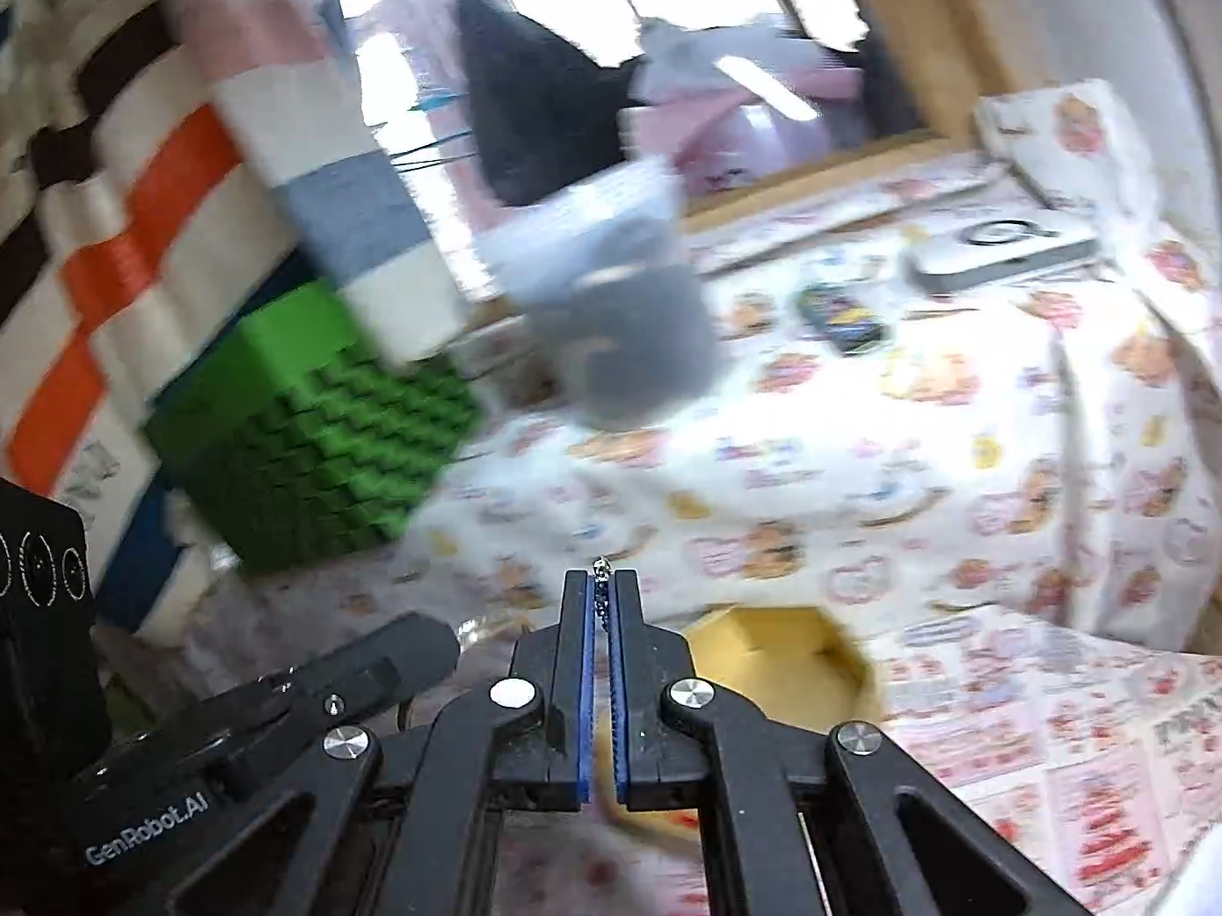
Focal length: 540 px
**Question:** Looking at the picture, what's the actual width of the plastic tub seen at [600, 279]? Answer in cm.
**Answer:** 7.3

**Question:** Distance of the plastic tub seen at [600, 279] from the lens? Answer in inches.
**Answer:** 8.2

